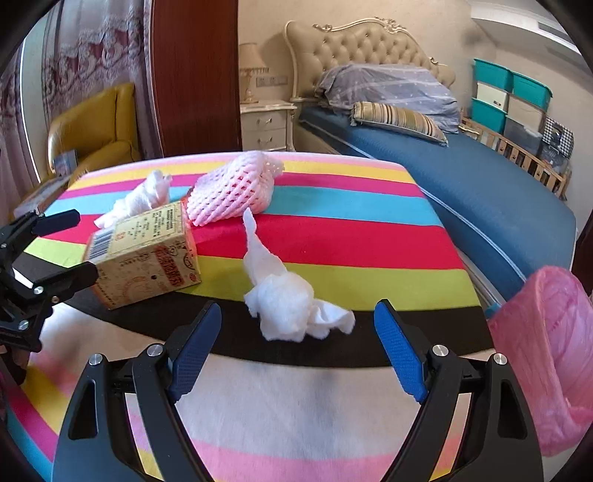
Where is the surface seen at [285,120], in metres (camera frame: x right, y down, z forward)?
(-0.088, -0.860, 1.412)

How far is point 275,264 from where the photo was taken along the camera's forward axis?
0.145 m

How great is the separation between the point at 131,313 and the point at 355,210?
0.785ft

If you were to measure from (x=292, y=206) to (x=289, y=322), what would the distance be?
0.506ft

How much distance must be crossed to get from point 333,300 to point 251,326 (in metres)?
0.061

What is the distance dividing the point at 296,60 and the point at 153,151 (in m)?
1.281

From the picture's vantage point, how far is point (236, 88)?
0.549 metres

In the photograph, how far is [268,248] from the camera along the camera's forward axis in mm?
200

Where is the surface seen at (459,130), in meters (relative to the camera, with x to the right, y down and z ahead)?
(1.939, -1.388, 1.985)

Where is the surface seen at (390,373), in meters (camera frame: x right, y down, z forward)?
(0.058, 0.080, 0.120)

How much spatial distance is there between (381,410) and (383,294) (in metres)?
0.088

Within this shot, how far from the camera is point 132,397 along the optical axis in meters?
0.095

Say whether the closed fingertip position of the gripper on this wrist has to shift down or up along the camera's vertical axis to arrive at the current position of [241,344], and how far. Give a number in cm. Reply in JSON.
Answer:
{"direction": "down", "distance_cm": 2.7}

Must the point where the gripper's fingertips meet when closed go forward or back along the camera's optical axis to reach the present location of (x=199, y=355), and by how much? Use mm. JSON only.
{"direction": "back", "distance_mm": 47}

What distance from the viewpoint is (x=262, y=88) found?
57.90 inches

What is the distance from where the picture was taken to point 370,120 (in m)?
1.007

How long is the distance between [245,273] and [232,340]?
5.8 centimetres

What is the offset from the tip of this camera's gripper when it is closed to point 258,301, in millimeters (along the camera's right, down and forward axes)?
(-24, -4, 1)

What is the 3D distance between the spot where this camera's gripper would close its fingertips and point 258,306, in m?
0.024

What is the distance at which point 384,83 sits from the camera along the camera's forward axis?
120.2 cm

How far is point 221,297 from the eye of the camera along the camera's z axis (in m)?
0.161

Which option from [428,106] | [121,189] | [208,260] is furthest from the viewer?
[428,106]

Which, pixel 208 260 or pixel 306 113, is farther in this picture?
pixel 306 113

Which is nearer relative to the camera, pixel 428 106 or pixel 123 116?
pixel 123 116

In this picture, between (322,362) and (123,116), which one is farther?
(123,116)

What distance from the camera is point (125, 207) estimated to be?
0.198 m

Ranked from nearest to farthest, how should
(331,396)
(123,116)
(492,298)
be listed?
(331,396)
(492,298)
(123,116)
